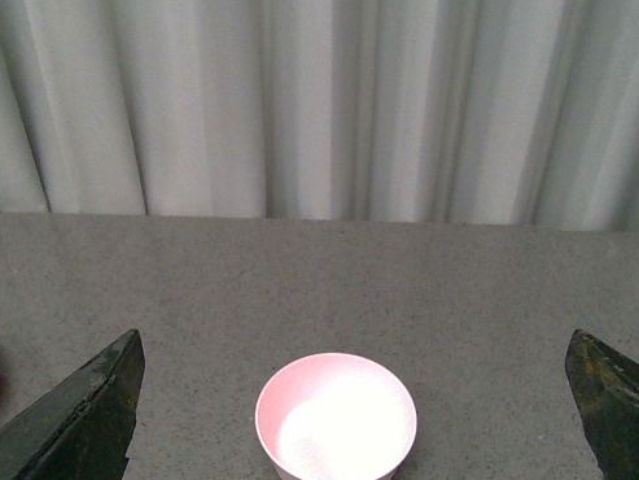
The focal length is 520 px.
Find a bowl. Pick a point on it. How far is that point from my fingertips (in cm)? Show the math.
Where the fingertips would meet: pixel (343, 343), depth ≈ 10.0 cm
Bowl: pixel (335, 414), depth ≈ 43.7 cm
Ahead = object depth - fingertip depth = 43.7 - 10.0 = 33.7 cm
Right of the fingertips ≈ 2.0 cm
Down from the fingertips ≈ 13.7 cm
Total distance = √(ahead² + right² + down²) = √(33.7² + 2.0² + 13.7²) = 36.4 cm
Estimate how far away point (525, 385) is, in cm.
47.0
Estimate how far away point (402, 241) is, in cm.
68.6
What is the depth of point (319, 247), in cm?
67.4
